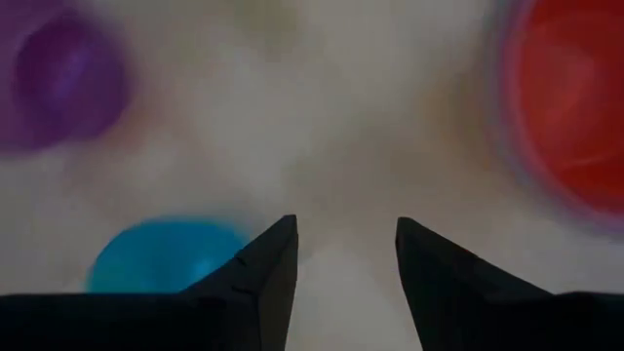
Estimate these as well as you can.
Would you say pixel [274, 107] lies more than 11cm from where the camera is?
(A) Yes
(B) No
A
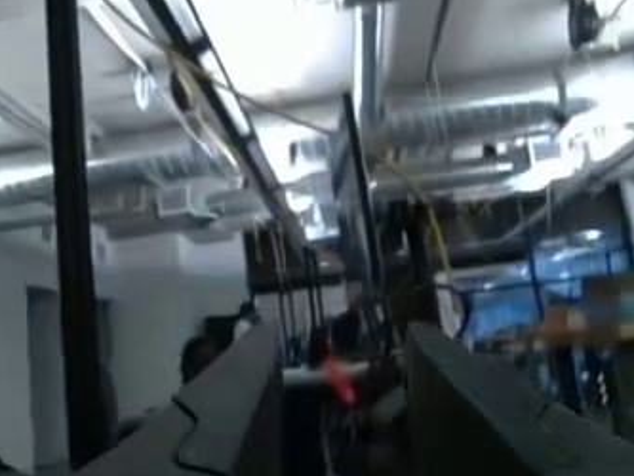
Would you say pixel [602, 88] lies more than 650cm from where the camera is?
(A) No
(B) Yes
A
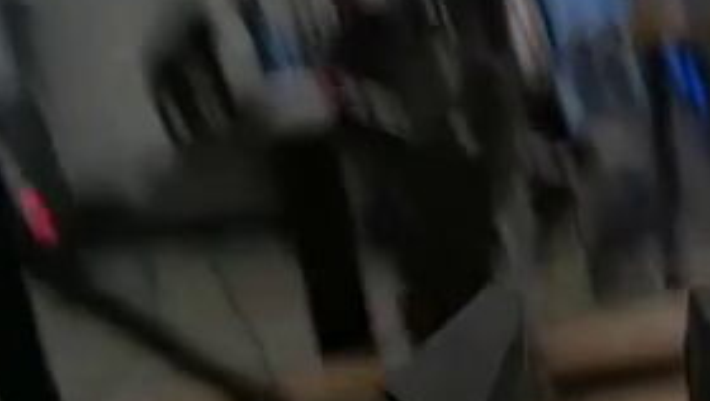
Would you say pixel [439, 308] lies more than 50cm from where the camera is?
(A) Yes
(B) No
A
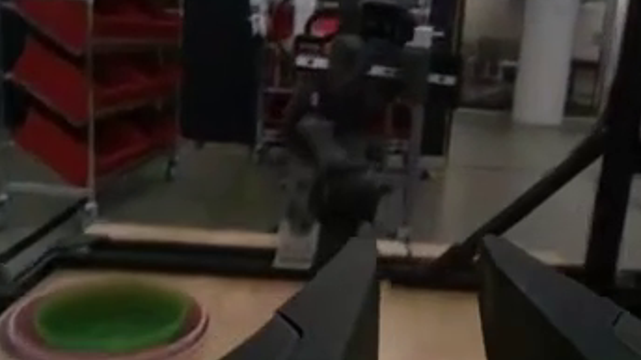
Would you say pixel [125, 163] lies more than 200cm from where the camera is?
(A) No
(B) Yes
B
